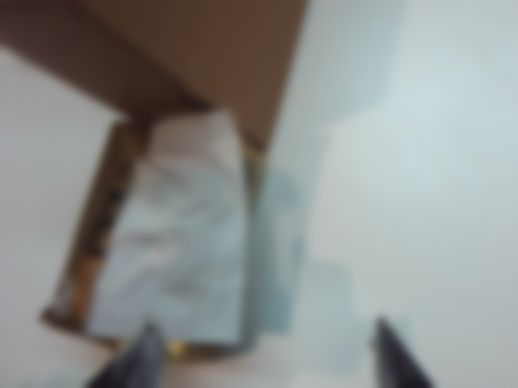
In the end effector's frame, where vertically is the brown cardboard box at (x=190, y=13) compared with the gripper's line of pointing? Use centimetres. up 2.1
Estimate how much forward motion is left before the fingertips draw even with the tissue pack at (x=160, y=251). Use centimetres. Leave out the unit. 12.6
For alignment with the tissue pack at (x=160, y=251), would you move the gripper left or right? left
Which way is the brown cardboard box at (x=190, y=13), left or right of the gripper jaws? left
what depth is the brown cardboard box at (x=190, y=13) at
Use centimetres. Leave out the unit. 23.1
